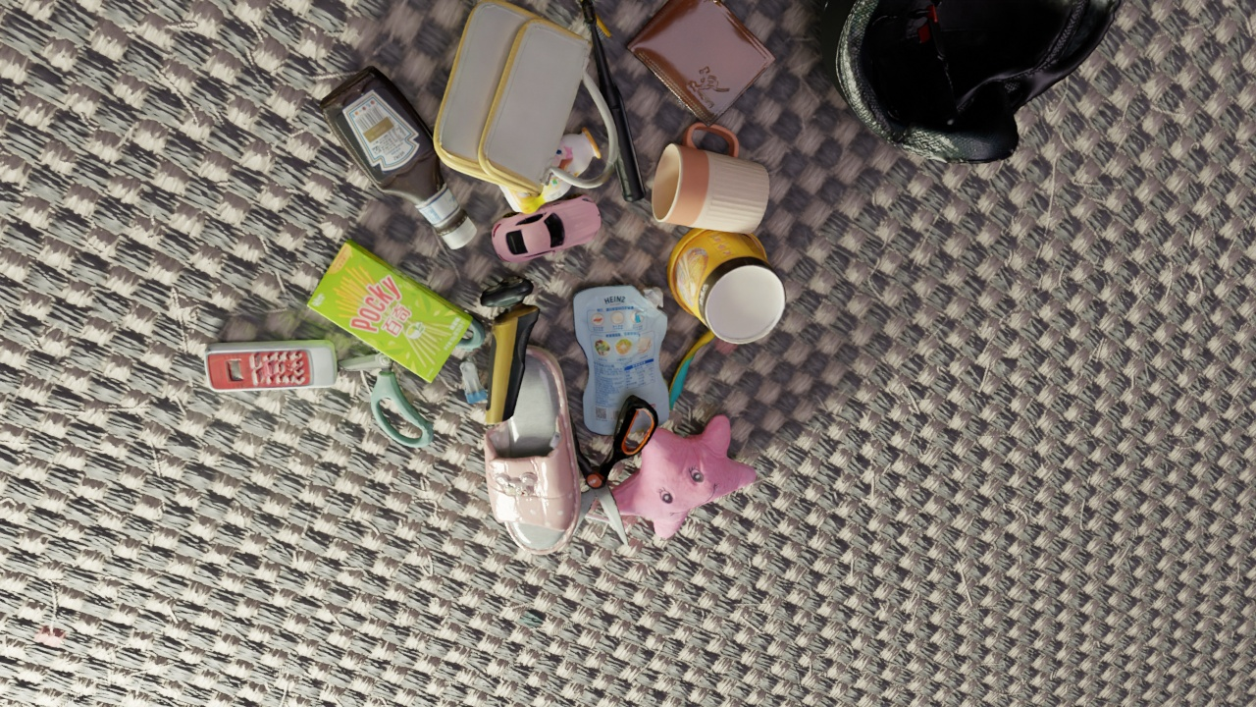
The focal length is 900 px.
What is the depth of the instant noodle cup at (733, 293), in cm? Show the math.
Opposite edges: (669, 288), (784, 288)
Actual size parallel to the image plane ≈ 13.0 cm
Apparent size = 784 - 669 = 115 px
Distance = focal length * actual size / apparent size = 900 * 13.0 / 115 = 101.7 cm
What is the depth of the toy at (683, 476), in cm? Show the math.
Opposite edges: (616, 508), (730, 431)
Actual size parallel to the image plane ≈ 17.3 cm
Apparent size = sqrt((730 - 616)^2 + (508 - 431)^2) = 138 px
Distance = focal length * actual size / apparent size = 900 * 17.3 / 138 = 112.8 cm
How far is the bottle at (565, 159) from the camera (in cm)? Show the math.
Opposite edges: (511, 209), (595, 140)
Actual size parallel to the image plane ≈ 11.3 cm
Apparent size = sqrt((595 - 511)^2 + (209 - 140)^2) = 109 px
Distance = focal length * actual size / apparent size = 900 * 11.3 / 109 = 93.3 cm
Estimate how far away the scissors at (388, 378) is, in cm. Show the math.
Opposite edges: (339, 367), (480, 322)
Actual size parallel to the image plane ≈ 16.9 cm
Apparent size = sqrt((480 - 339)^2 + (367 - 322)^2) = 148 px
Distance = focal length * actual size / apparent size = 900 * 16.9 / 148 = 102.8 cm
